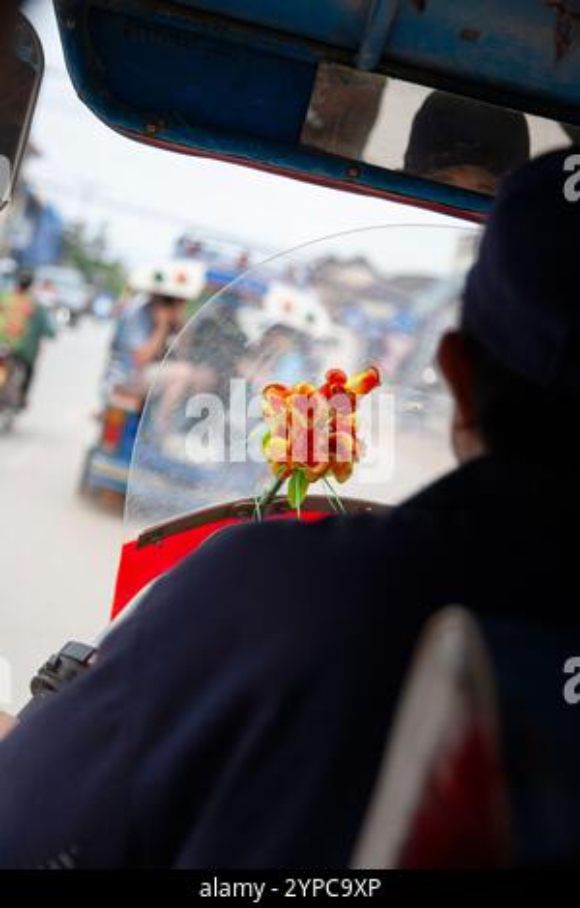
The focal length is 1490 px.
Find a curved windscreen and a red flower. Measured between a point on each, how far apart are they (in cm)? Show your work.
Curved windscreen: at (300, 346), depth ≈ 154.9 cm
Red flower: at (316, 425), depth ≈ 151.8 cm
Offset across the image ≈ 8.5 cm
Depth offset = 154.9 − 151.8 = 3.1 cm
Total distance = √(offset across the image² + depth offset²) = √(8.5² + 3.1²) = 9.0 cm
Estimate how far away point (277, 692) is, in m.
0.944
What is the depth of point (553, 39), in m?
1.381
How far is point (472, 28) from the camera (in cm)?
137.8
